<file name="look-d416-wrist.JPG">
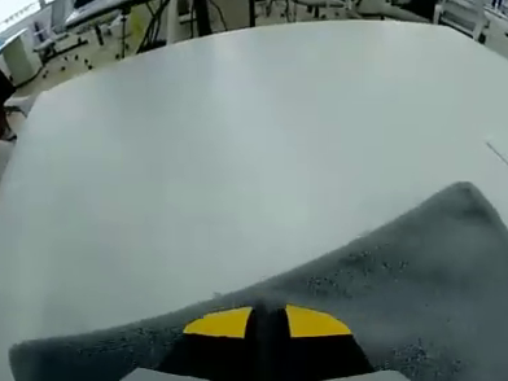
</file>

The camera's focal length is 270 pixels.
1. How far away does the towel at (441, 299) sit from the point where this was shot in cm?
Roughly 12.5 centimetres.
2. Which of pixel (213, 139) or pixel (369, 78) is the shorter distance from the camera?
Pixel (213, 139).
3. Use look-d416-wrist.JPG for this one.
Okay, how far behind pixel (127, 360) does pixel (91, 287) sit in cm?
Roughly 5.2 centimetres.
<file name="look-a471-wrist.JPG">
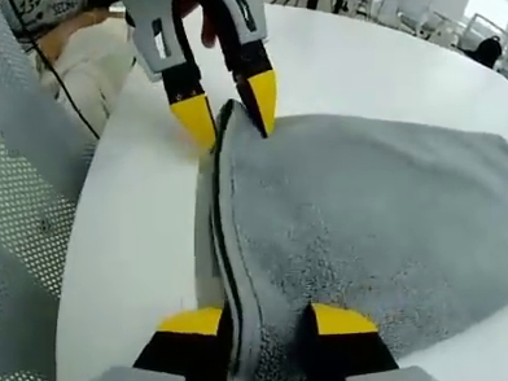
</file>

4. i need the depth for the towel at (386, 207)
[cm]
Roughly 15.1 centimetres.
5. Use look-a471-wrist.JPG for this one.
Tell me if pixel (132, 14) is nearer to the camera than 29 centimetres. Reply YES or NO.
YES.
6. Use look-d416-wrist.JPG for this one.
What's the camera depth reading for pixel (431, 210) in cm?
Roughly 17.1 centimetres.
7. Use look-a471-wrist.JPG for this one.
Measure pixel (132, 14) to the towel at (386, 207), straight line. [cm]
Roughly 20.2 centimetres.
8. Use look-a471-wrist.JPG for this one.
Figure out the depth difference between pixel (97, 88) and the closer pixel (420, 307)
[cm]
Roughly 37.4 centimetres.
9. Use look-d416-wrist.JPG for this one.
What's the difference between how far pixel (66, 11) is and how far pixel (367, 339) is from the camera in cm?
Roughly 238.3 centimetres.
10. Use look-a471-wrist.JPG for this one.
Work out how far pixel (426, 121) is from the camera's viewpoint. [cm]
Roughly 27.0 centimetres.
